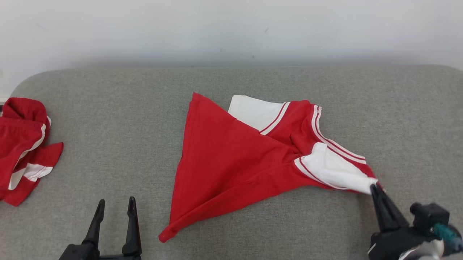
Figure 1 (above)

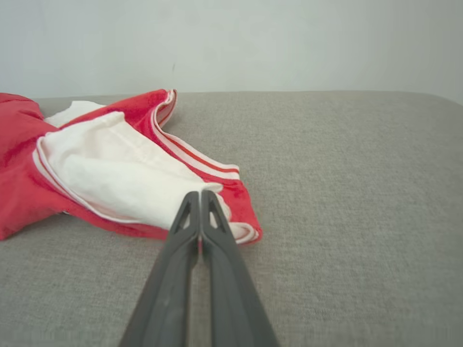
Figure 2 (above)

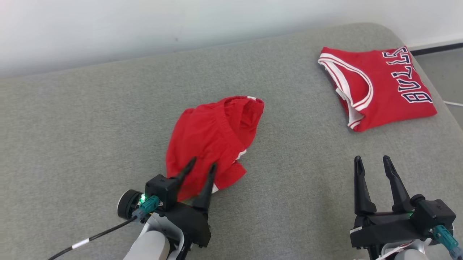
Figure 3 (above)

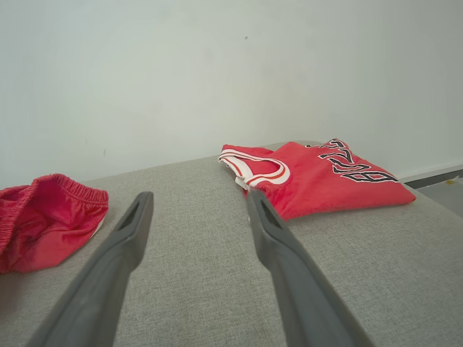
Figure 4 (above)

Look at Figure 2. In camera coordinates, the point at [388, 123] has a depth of 28 cm.
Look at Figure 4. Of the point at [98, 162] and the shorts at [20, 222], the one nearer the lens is the shorts at [20, 222].
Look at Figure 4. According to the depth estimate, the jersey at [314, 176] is 29 cm from the camera.
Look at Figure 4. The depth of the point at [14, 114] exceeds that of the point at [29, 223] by 25 cm.
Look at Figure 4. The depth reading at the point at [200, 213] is 29 cm.
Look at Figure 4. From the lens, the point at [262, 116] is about 61 cm away.
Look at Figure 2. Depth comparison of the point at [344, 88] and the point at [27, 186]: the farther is the point at [344, 88].
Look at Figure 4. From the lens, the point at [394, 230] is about 25 cm away.
